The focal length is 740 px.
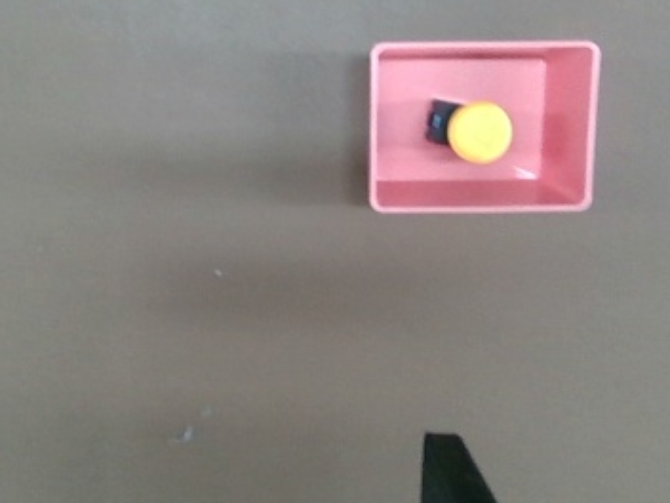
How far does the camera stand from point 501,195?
20.35 inches

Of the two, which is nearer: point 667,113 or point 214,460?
point 667,113

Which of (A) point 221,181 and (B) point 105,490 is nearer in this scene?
(A) point 221,181

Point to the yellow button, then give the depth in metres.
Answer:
(478,134), 0.463 metres

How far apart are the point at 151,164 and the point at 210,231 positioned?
6.6 cm

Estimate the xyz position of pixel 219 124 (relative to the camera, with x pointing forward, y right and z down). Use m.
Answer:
(0.529, -0.084, -0.093)

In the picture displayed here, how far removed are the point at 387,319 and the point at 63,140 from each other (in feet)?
0.913

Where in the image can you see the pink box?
(482, 54)

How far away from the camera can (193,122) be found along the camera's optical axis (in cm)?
52.6

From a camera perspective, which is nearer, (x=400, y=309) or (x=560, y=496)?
(x=400, y=309)

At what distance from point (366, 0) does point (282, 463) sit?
0.362m

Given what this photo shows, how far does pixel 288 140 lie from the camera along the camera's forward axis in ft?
1.760

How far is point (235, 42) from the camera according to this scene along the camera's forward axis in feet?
1.689

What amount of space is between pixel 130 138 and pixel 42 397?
8.57 inches

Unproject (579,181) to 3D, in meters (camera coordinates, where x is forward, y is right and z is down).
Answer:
(0.503, 0.161, -0.047)

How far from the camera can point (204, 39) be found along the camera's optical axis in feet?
1.679

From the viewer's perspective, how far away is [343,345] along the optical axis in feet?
1.905

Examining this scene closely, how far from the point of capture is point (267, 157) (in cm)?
53.8

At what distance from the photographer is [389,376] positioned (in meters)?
0.590
